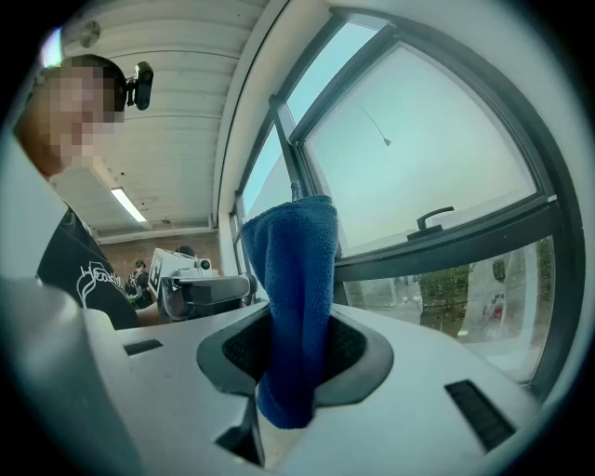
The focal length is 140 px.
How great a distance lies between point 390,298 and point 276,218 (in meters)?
0.702

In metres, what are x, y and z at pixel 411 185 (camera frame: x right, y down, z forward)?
(0.386, -0.172, 0.390)

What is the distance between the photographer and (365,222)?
0.565 metres

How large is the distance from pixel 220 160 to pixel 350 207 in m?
1.985

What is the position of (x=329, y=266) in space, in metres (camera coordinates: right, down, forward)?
(0.017, 0.017, 0.076)

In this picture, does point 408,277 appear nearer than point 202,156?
Yes

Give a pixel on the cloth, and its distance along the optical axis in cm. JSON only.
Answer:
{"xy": [295, 307], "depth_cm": 7.5}

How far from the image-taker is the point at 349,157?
1.884 feet

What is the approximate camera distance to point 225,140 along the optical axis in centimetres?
144.4

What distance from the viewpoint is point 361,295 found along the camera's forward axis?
0.667m

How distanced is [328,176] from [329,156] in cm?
10.3

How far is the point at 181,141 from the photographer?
1358 mm

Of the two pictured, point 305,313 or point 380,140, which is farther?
point 380,140

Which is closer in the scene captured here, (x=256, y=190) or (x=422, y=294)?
(x=422, y=294)

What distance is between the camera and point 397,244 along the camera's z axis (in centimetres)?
44.9

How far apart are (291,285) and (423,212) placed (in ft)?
1.702

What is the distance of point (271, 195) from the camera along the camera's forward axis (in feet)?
4.190

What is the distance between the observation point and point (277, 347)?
77mm
